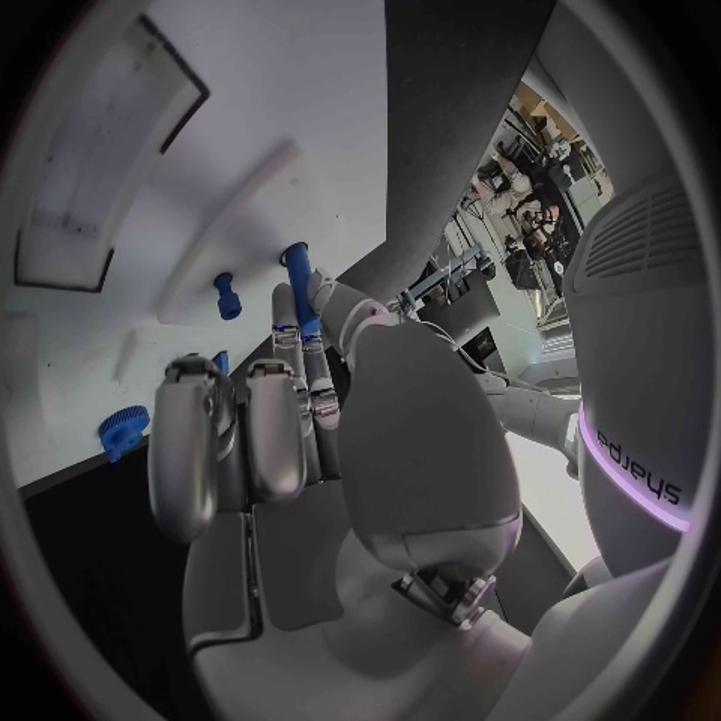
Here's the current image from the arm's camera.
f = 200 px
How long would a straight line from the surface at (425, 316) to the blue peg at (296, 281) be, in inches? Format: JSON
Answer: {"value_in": 51.6}
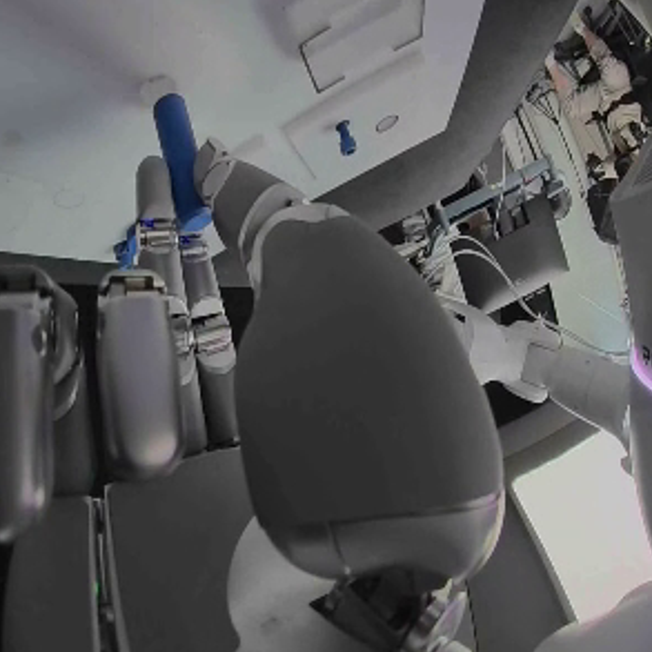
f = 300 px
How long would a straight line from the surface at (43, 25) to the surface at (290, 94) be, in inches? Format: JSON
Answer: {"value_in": 5.7}
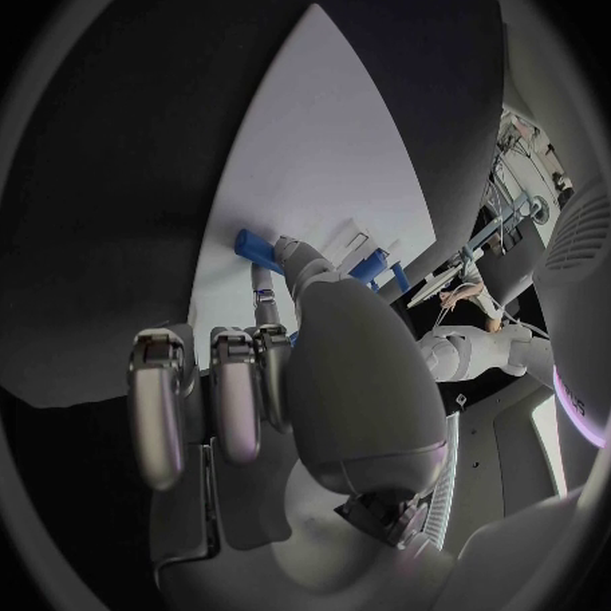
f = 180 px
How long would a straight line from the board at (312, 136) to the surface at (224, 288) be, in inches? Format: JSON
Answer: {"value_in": 4.7}
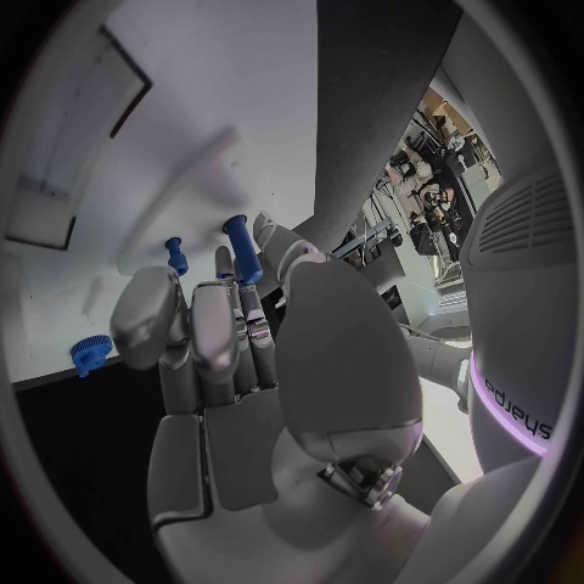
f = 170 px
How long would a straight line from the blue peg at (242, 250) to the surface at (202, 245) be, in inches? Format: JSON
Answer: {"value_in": 1.7}
